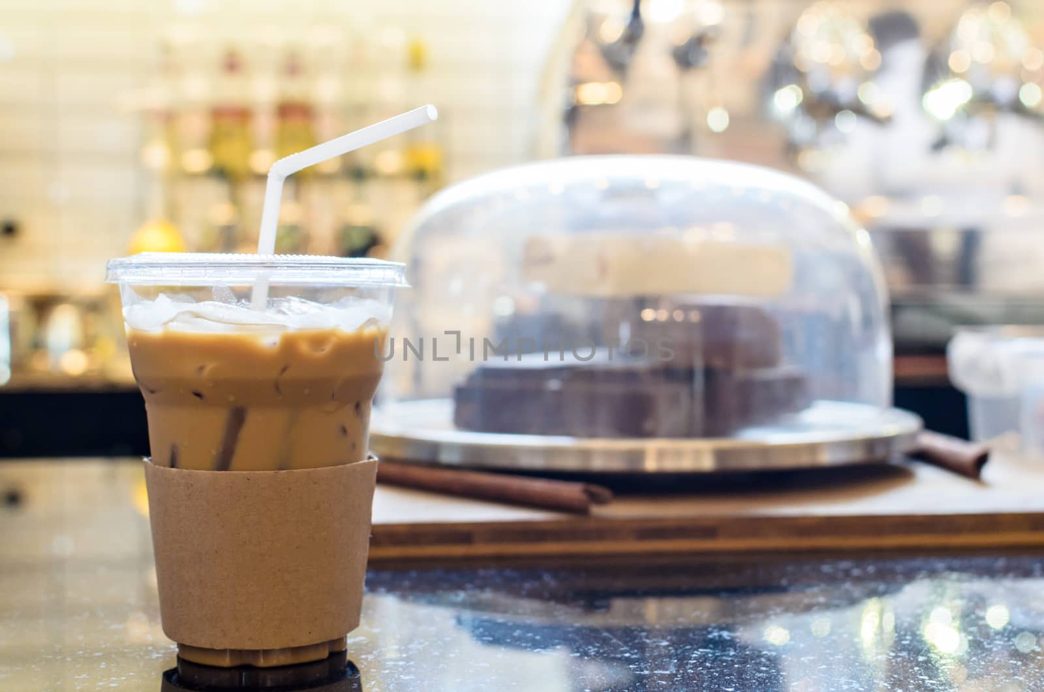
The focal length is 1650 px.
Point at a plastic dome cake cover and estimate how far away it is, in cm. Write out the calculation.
Pixel: (633, 302)
Edges: (399, 311), (883, 298)
Size in pixels = √((883 - 399)² + (311 - 298)²) = 484 px
Actual size ≈ 26.5 cm
Distance = focal length × actual size / size in pixels = 1650 × 26.5 / 484 = 90.3 cm
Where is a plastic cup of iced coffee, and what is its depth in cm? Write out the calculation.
Pixel: (257, 444)
Edges: (254, 256), (263, 664)
Size in pixels = √((263 - 254)² + (664 - 256)²) = 408 px
Actual size ≈ 14.5 cm
Distance = focal length × actual size / size in pixels = 1650 × 14.5 / 408 = 58.6 cm
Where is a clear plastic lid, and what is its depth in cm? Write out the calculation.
Pixel: (252, 271)
Edges: (106, 269), (404, 273)
Size in pixels = √((404 - 106)² + (273 - 269)²) = 298 px
Actual size ≈ 10.6 cm
Distance = focal length × actual size / size in pixels = 1650 × 10.6 / 298 = 58.7 cm
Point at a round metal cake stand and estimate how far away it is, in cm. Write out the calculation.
Pixel: (650, 454)
Edges: (370, 445), (913, 441)
Size in pixels = √((913 - 370)² + (445 - 441)²) = 543 px
Actual size ≈ 27.5 cm
Distance = focal length × actual size / size in pixels = 1650 × 27.5 / 543 = 83.6 cm
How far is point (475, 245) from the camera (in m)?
0.940
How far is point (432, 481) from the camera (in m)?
0.818
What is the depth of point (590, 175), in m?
0.924
